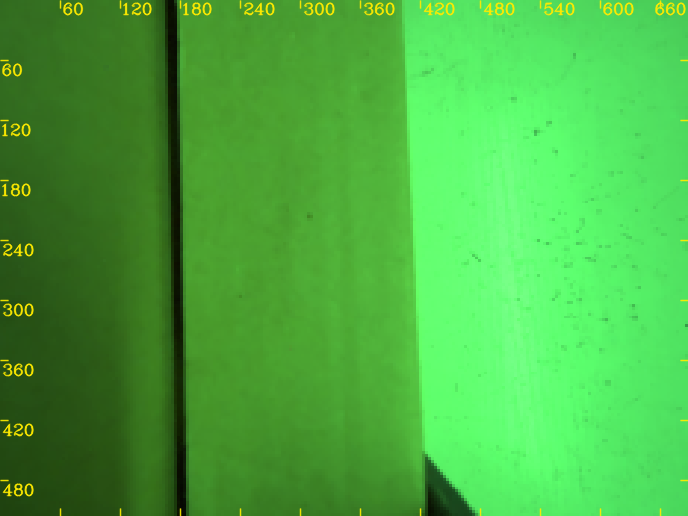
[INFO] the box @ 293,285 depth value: 7.3 centimeters
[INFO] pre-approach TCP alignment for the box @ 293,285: 0.1 centimeters right, then 5.1 centimeters up
